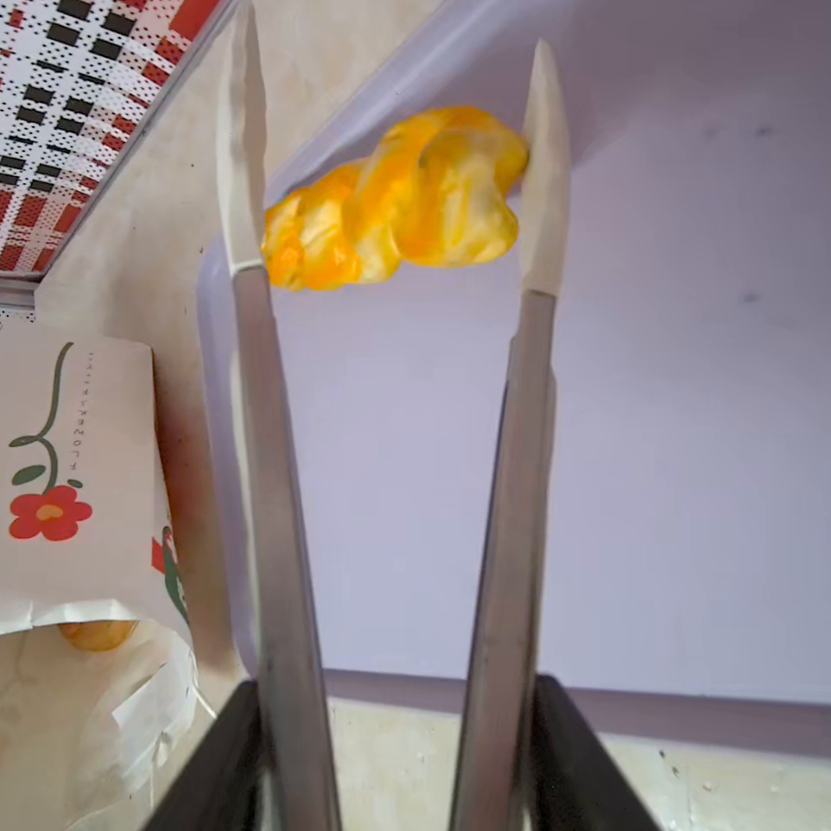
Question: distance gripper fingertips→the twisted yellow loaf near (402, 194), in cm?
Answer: About 14.6 cm

